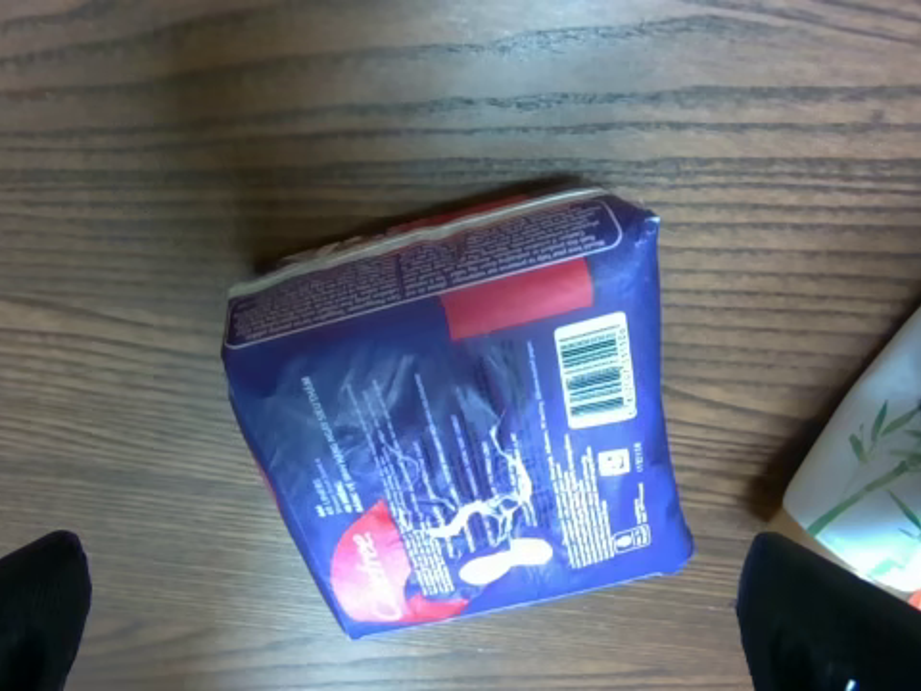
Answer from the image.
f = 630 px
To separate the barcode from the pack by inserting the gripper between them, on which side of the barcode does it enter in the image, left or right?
left
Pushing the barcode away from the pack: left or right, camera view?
right
